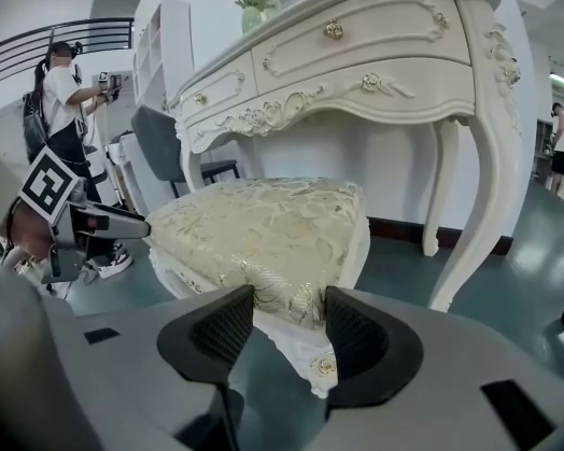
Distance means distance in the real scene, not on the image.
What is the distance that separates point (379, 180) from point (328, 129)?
1.044 ft

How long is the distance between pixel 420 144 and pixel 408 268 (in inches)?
19.37

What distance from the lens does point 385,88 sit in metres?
0.15

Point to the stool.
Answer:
(258,226)

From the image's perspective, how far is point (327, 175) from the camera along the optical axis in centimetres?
75.0

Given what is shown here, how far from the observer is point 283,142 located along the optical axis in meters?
0.79

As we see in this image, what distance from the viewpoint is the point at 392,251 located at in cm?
63.8

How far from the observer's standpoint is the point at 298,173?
2.743 ft

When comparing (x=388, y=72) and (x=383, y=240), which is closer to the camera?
(x=388, y=72)

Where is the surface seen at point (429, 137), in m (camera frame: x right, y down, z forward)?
(0.550, -0.316, 0.414)

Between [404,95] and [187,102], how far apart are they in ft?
1.95

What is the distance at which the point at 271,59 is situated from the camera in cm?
23.5

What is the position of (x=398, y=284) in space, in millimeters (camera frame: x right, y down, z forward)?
(428, 232, 513)

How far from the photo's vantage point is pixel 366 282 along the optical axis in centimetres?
57.1

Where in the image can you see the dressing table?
[361, 50]

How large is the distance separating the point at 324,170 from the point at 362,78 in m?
0.59

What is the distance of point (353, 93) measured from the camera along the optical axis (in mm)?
188

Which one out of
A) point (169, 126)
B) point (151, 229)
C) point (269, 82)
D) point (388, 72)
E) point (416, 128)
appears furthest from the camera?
point (169, 126)

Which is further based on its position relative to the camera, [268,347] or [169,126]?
[169,126]
